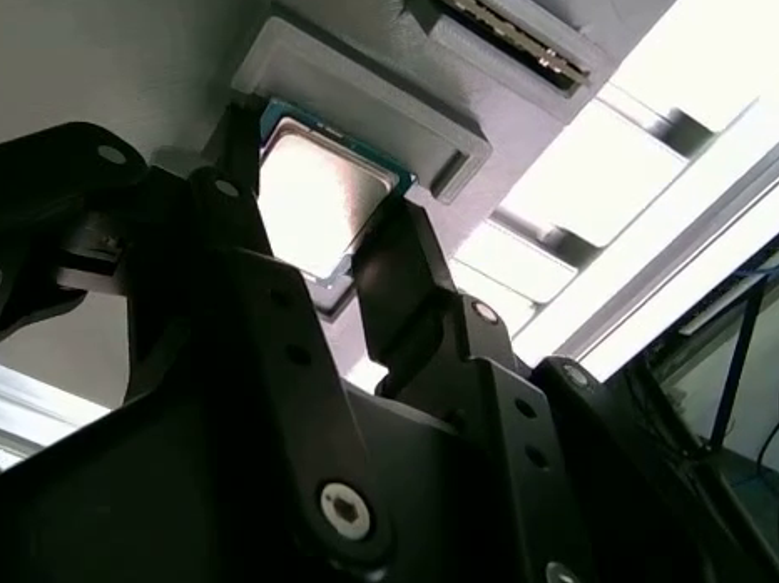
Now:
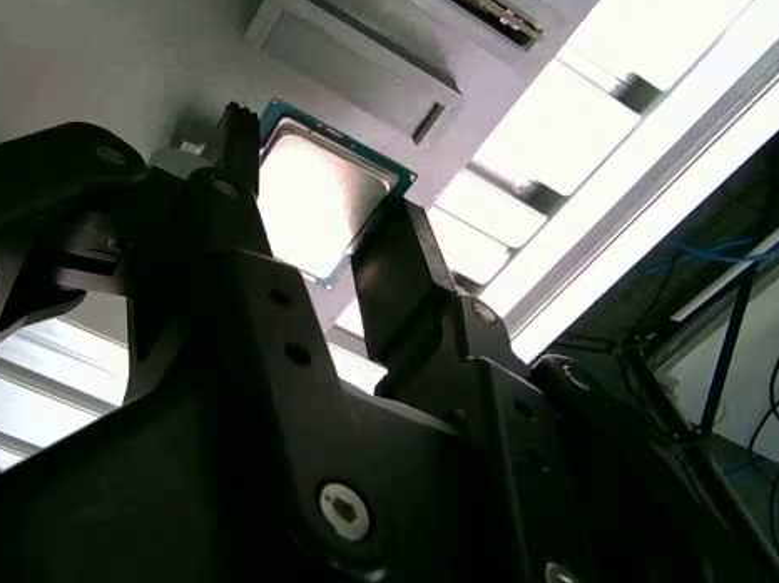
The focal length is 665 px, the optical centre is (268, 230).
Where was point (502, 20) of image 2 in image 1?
[541, 62]
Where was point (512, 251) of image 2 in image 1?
[538, 306]
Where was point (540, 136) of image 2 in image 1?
[573, 182]
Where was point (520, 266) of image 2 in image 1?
[547, 322]
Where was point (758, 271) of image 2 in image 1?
[768, 283]
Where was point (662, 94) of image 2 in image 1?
[714, 135]
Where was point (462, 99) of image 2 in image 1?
[488, 147]
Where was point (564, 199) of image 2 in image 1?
[596, 251]
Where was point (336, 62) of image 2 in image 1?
[342, 104]
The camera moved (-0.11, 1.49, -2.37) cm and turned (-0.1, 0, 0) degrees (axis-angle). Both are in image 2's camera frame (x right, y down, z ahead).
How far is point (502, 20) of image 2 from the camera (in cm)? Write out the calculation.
In image 1: (541, 62)
Lens distortion: small
Without the rotation = (541, 62) rotated by (0.1, 0, 0) degrees = (541, 61)
Shift in y = 61 - 20 = 41 px
Pixels from centre = 61 - 230 = -169 px
Depth = (focal length × move down - pixels from centre × move ahead) / shift = (665 × 1.49 - (-169) × (-2.37)) / 41 = (990.85 - 400.53) / 41 = 590.32 / 41 = 14.4 cm
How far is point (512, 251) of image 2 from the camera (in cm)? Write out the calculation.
In image 1: (538, 306)
Lens distortion: small
Without the rotation = (538, 306) rotated by (0.1, 0, 0) degrees = (538, 305)
Shift in y = 305 - 251 = 54 px
Pixels from centre = 305 - 230 = 75 px
Depth = (focal length × move down - pixels from centre × move ahead) / shift = (665 × 1.49 - 75 × (-2.37)) / 54 = (990.85 - (-177.75)) / 54 = 1168.6 / 54 = 21.6 cm
